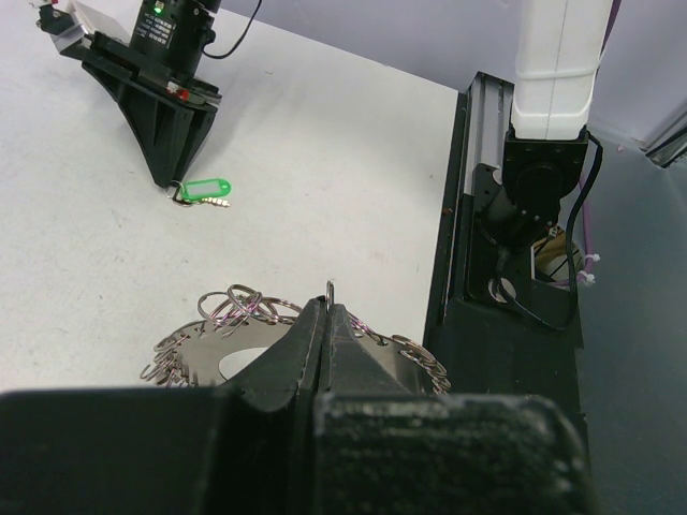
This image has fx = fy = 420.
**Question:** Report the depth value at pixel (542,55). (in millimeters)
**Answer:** About 298 mm

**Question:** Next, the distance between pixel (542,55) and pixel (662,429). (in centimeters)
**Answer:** About 34.7 cm

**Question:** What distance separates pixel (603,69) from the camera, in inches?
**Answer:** About 23.0 in

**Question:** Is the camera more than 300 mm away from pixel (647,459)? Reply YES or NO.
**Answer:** YES

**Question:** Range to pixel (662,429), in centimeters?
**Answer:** About 38.2 cm

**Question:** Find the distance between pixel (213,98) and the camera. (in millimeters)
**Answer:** About 389 mm

